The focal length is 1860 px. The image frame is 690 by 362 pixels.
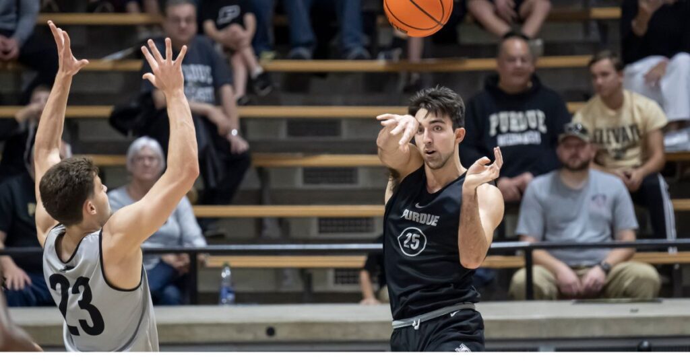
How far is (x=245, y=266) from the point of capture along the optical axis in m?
13.7

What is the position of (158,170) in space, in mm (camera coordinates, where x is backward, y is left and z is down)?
(-12798, 1284, -72)

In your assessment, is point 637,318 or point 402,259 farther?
point 637,318

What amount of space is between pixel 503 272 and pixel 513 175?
35.2 inches

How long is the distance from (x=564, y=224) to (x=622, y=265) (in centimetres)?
70

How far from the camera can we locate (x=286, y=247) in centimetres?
1153

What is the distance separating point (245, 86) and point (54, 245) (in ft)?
28.4

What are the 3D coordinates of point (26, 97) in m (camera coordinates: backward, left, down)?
(-15.64, 2.67, -0.70)

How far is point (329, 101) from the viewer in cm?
1632

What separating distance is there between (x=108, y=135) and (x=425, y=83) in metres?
2.79

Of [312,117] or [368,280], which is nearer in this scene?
[368,280]

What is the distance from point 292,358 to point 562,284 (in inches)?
289

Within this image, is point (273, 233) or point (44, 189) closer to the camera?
point (44, 189)

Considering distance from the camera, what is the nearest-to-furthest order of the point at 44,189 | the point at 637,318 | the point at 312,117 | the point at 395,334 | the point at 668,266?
the point at 44,189
the point at 395,334
the point at 637,318
the point at 668,266
the point at 312,117

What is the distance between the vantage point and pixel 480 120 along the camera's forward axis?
13889 mm

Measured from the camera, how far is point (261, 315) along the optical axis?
11387 mm

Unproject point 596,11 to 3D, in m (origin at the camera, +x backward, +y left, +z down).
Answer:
(-17.07, -2.30, -1.56)

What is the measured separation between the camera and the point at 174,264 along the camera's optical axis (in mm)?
12297

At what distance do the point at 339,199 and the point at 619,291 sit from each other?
12.3ft

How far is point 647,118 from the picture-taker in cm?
1406

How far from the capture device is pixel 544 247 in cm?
1150

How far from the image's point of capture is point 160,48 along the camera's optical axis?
14.6 m

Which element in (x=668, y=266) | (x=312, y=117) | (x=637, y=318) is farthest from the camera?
(x=312, y=117)
